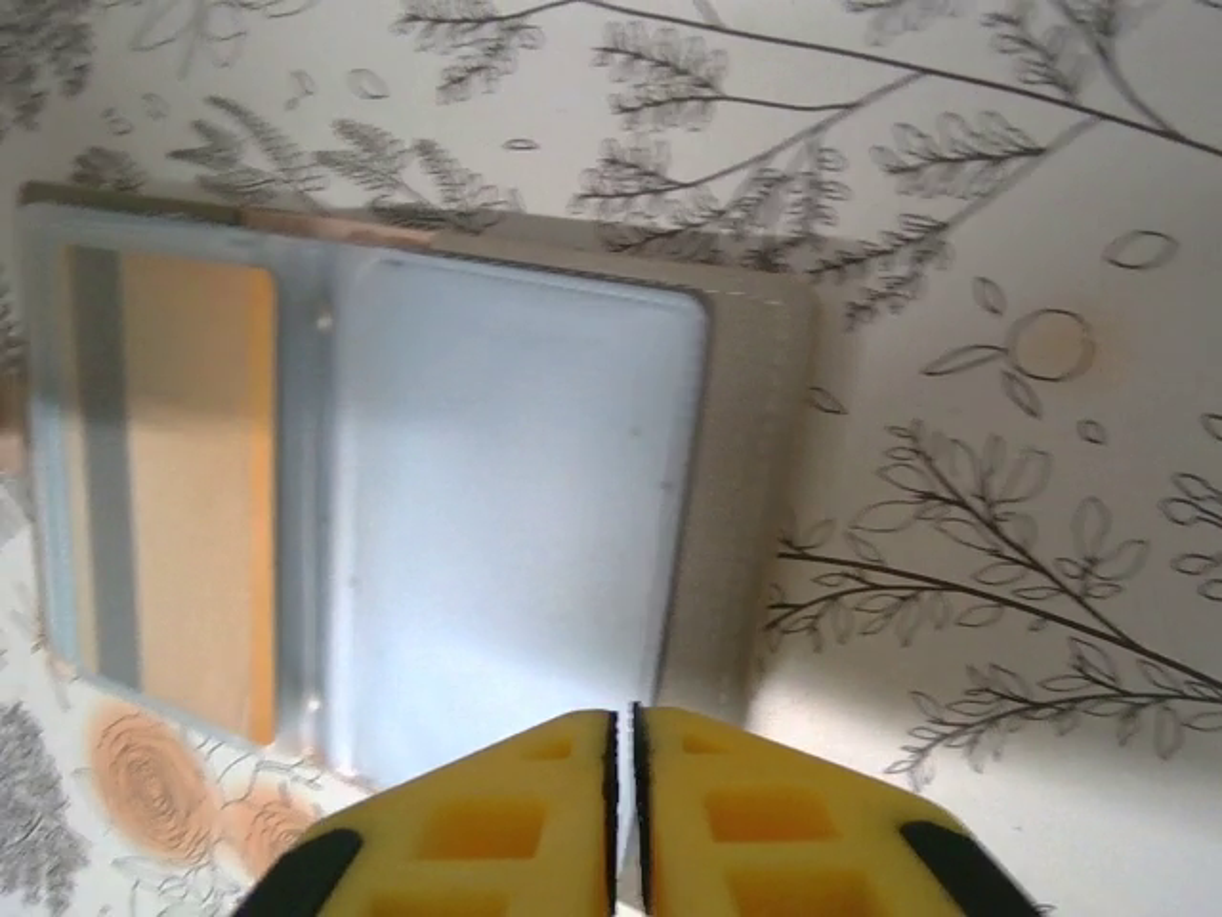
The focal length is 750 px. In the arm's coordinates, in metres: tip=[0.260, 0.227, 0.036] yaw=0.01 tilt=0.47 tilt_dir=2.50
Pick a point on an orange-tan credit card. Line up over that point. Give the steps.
Orange-tan credit card: at (182, 478)
Going straight down, the gripper lands at: (681, 665)
Gap right in the picture ≈ -0.096 m
Gap up in the picture ≈ 0.025 m
Picture right, in the arm's axes = (cos(yaw), sin(yaw)) = (cos(0.01), sin(0.01)) = (1.000, 0.010)
Picture up, in the arm's axes = (-sin(yaw), cos(yaw)) = (-0.010, 1.000)
Move = gap right * picture right + gap up * picture up = -0.096 * (1.000, 0.010) + 0.025 * (-0.010, 1.000) = (-0.096, 0.024) m
New position = tip + move = (0.260, 0.227) + (-0.096, 0.024) = (0.164, 0.251) m
Length of the move = sqrt((-0.096)^2 + 0.024^2) = 0.099 m
Lined up before the move (within 0.02 m)? 0.099 >= 0.02, so no
